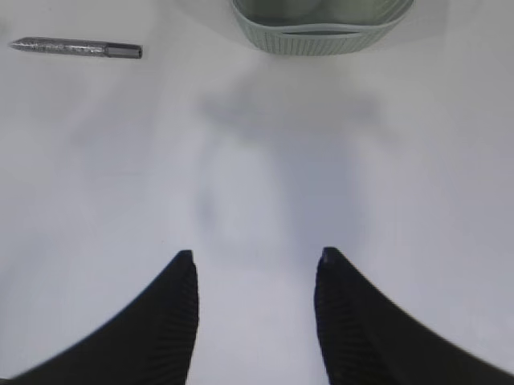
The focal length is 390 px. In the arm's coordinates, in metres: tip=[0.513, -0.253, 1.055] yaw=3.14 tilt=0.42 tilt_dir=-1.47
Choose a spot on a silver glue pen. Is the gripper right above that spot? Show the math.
Silver glue pen: at (30, 44)
Where the gripper would land: (262, 199)
Offset right in the picture ≈ -0.228 m
Offset up in the picture ≈ 0.156 m
Picture right, in the arm's axes = (cos(yaw), sin(yaw)) = (cos(3.14), sin(3.14)) = (-1.000, 0.002)
Picture up, in the arm's axes = (-sin(yaw), cos(yaw)) = (-0.002, -1.000)
Move = offset right * picture right + offset up * picture up = -0.228 * (-1.000, 0.002) + 0.156 * (-0.002, -1.000) = (0.228, -0.156) m
Target = tip + move = (0.513, -0.253) + (0.228, -0.156) = (0.741, -0.409) m
Length of the move = sqrt(0.228^2 + (-0.156)^2) = 0.276 m
Lined up (within 0.02 m)? 0.276 >= 0.02, so no
